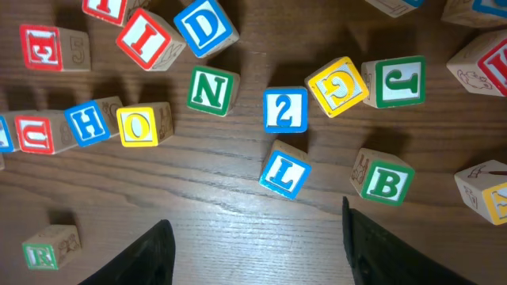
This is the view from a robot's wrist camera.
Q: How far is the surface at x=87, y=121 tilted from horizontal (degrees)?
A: approx. 0 degrees
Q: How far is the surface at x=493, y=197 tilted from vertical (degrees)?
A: approx. 88 degrees
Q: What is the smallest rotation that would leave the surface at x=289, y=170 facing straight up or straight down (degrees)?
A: approx. 2 degrees
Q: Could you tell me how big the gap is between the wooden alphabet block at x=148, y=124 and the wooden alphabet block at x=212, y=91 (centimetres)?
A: approx. 2.6 cm
